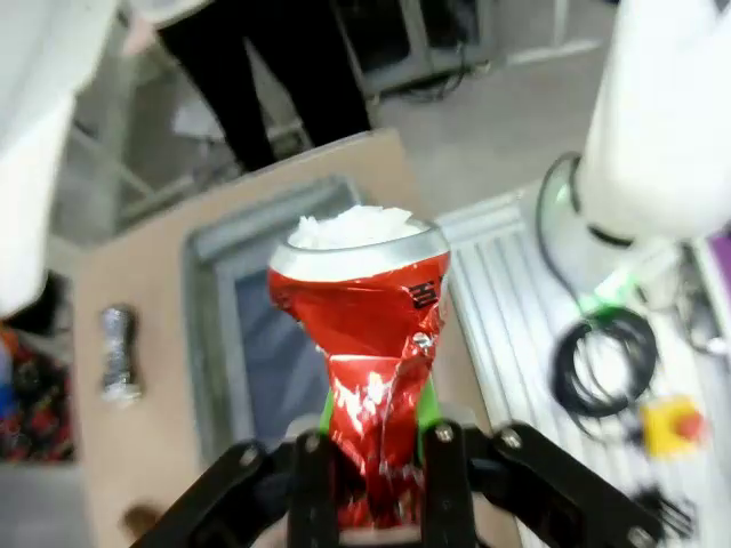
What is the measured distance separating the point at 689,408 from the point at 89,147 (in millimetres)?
1907

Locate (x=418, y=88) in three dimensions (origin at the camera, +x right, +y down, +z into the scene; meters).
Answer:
(0.216, -0.792, 1.579)

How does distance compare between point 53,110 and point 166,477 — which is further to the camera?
point 53,110

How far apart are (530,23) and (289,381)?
68.05 inches

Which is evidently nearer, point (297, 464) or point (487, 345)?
point (297, 464)

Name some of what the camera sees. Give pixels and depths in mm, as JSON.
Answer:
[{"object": "basket", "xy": [202, 343], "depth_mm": 436}, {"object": "red can", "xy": [367, 330], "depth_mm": 108}, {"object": "black-and-silver can", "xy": [119, 352], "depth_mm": 484}]

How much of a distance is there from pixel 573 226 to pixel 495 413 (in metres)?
0.262

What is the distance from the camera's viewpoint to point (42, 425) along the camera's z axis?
71.2cm

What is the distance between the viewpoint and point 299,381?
0.445 m

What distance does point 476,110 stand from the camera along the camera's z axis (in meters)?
1.481

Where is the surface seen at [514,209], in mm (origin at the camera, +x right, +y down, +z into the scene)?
(223, -107, 591)

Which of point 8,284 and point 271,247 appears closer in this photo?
point 271,247

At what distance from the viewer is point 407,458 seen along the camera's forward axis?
11.2 cm

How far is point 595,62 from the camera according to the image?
1.417 metres

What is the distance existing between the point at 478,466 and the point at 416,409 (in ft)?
0.080

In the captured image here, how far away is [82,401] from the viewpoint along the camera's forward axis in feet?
1.727

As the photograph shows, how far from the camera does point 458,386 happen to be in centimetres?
41.3

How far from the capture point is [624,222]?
1.146ft
